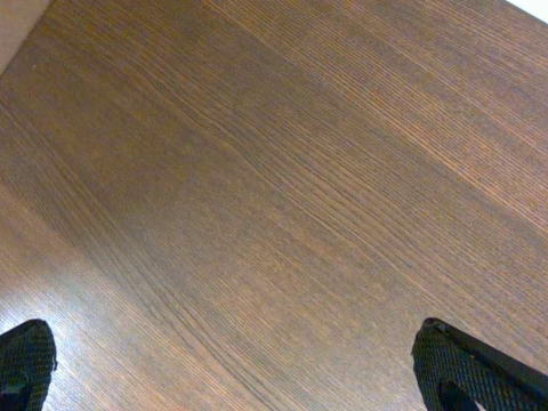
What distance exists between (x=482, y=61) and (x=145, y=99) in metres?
0.317

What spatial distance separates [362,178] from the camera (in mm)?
346

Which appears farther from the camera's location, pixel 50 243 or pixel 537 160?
pixel 50 243

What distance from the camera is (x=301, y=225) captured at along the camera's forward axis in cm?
34.7

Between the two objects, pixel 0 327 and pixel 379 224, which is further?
pixel 0 327

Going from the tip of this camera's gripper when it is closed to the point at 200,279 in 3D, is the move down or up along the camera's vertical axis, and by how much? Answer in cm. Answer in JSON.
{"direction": "down", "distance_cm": 3.7}

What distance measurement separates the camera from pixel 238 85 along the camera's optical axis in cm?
36.1

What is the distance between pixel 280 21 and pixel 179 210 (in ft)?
0.687

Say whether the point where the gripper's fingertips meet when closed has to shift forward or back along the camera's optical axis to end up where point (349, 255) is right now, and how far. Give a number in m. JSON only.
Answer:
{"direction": "forward", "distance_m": 0.248}

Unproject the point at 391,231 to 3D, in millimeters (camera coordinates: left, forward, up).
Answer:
(-103, 341, -23)

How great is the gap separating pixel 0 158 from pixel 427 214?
439mm

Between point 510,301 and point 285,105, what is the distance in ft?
0.851

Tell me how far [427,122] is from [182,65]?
0.240 meters

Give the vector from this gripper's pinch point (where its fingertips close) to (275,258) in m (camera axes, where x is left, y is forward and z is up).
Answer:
(-0.011, 0.252, -0.015)

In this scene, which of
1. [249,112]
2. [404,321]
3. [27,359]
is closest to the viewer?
[27,359]

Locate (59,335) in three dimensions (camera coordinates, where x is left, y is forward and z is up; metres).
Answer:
(0.219, 0.358, -0.133)

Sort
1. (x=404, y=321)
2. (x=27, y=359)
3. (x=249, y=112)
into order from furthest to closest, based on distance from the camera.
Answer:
(x=249, y=112) → (x=404, y=321) → (x=27, y=359)

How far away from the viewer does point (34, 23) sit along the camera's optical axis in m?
0.384

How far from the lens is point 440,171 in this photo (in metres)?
0.341

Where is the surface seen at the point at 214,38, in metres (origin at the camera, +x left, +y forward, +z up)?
(0.060, 0.367, 0.168)

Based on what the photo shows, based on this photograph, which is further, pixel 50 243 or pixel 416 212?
pixel 50 243

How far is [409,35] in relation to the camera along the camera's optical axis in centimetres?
35.2

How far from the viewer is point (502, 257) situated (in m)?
0.333

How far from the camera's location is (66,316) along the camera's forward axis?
1.178ft

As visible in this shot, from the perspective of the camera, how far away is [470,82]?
34.5 cm

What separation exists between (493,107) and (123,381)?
42.7 centimetres

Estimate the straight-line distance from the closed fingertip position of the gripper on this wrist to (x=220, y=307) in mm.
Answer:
264
